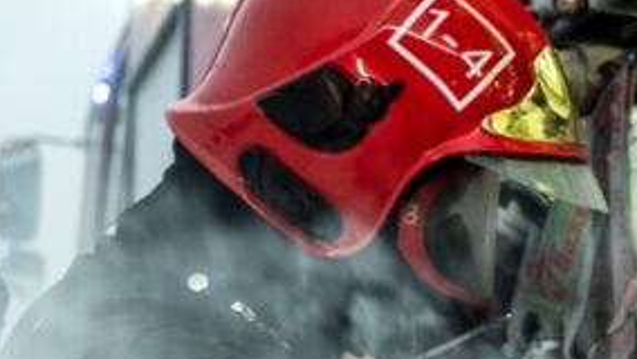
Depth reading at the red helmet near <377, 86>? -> It's 1.73 m away.
